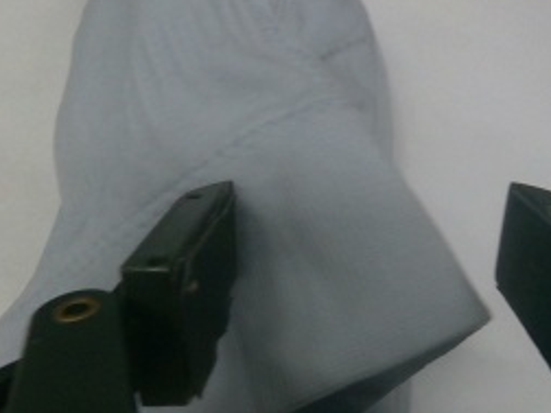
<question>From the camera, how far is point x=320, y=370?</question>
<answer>about 9.3 cm</answer>
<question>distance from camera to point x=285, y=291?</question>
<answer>about 9.8 cm</answer>
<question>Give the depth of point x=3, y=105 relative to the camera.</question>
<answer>about 24.4 cm</answer>
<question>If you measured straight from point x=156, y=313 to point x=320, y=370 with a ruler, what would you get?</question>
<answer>about 4.0 cm</answer>
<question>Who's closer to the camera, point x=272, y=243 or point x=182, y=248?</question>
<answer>point x=182, y=248</answer>
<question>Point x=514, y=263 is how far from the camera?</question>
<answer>about 8.6 cm</answer>
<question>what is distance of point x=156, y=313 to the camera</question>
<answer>about 6.8 cm</answer>
